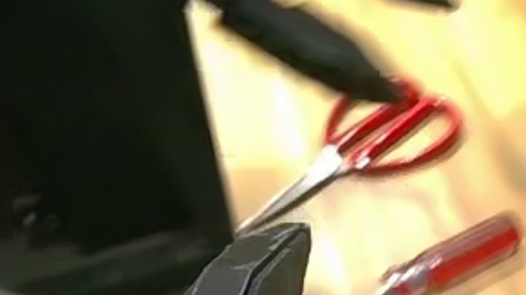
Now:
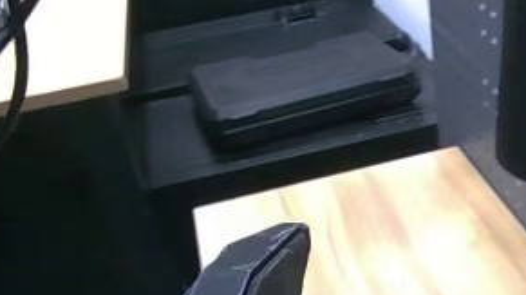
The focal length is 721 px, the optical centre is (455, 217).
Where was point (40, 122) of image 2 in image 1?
out of view
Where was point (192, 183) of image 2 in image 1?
out of view
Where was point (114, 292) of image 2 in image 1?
[99, 68]
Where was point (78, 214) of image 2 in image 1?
out of view
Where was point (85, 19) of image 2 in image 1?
out of view
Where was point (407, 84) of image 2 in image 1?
out of view
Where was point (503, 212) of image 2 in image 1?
out of view
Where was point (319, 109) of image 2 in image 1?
out of view
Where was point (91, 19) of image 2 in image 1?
out of view
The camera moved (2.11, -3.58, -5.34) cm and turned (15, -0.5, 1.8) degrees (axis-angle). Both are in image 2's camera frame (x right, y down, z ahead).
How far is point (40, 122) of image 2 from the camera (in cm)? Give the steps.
Match in image 1: out of view, so can't triangulate
Depth ≈ 81.1 cm
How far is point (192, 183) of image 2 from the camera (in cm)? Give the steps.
Match in image 1: out of view, so can't triangulate
Depth ≈ 98.5 cm
